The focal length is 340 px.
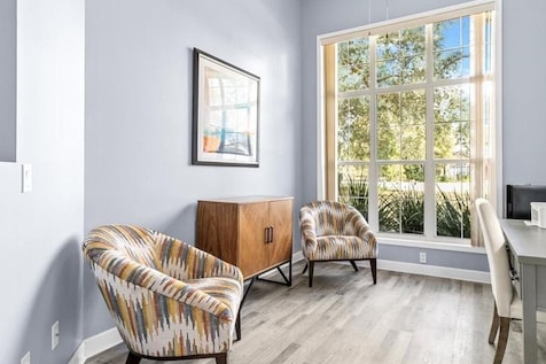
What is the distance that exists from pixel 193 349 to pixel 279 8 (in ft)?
12.2

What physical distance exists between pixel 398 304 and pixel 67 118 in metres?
2.69

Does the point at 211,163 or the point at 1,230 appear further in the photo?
the point at 211,163

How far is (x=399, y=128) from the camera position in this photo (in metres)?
3.91

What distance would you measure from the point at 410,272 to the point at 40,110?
3.57 m

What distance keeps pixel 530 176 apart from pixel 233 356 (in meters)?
3.08

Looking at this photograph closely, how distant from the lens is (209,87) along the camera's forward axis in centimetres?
295

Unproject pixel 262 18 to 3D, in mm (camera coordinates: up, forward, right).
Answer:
(1754, 3695, -108)

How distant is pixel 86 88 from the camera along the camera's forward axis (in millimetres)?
2053

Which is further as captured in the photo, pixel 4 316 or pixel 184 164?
pixel 184 164

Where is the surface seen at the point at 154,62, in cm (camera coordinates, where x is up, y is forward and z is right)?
(85, 249, -84)

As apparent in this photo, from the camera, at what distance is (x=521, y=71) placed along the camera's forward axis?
10.3 ft

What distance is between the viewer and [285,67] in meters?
4.10

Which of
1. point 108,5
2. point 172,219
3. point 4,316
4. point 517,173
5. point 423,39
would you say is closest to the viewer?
point 4,316

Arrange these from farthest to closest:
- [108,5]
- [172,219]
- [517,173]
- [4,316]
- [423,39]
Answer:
[423,39]
[517,173]
[172,219]
[108,5]
[4,316]

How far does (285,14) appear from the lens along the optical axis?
4.11 meters

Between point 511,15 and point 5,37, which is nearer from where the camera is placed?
point 5,37

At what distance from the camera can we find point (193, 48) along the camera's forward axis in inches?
111

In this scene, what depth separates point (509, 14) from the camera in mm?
3199

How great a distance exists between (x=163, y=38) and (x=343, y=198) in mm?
2756

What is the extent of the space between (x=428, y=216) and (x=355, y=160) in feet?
3.54

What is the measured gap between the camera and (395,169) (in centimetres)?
394

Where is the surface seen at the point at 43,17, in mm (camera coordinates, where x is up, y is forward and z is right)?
(726, 1570, -1012)
